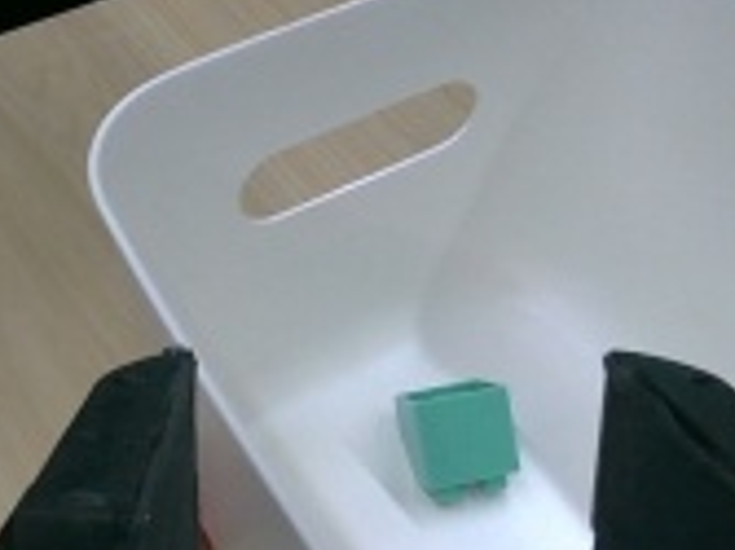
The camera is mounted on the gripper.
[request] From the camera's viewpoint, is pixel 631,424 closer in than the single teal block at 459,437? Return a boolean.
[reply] true
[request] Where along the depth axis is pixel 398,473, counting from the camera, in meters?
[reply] It's 0.324 m away.
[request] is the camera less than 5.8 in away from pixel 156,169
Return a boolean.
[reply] false
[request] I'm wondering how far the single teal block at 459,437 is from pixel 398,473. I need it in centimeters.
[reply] The distance is about 3.2 cm.
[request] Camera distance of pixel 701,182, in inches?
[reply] 11.8 in.
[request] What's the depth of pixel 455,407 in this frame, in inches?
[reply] I'd say 11.9 in.
